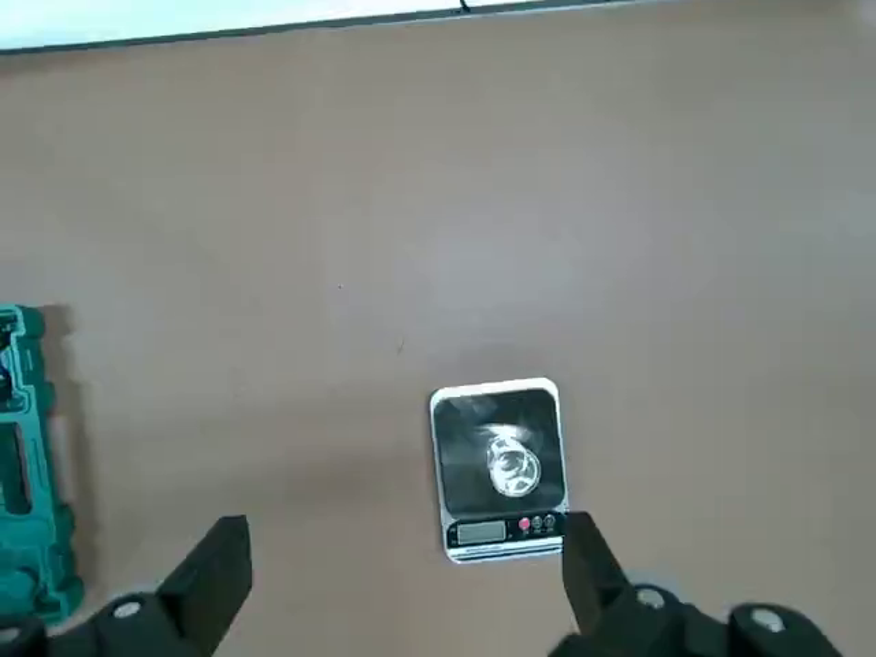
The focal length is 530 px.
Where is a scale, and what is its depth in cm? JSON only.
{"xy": [497, 437], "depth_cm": 59.1}
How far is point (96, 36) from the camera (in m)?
0.591
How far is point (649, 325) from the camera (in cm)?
62.4
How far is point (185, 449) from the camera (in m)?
0.607
